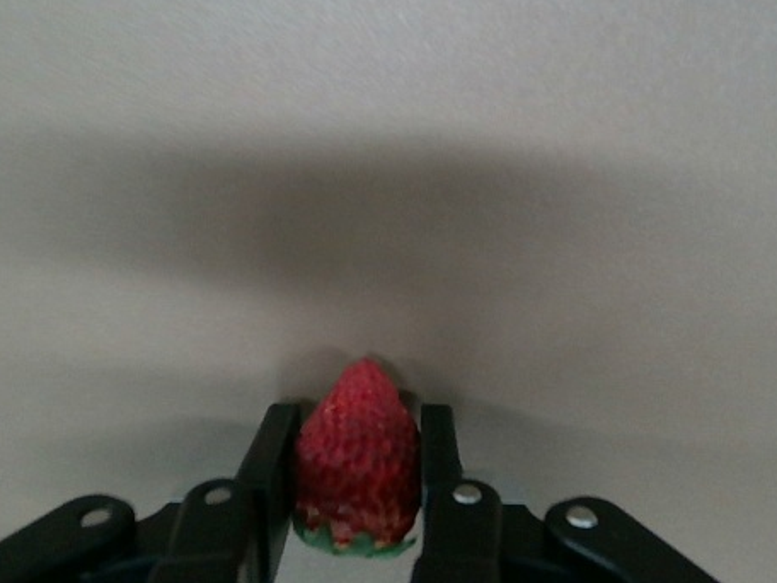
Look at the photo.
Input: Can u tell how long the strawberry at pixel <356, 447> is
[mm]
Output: around 39mm
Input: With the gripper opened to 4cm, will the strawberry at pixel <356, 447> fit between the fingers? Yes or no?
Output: yes
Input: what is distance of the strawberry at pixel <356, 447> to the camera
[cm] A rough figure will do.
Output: around 14cm
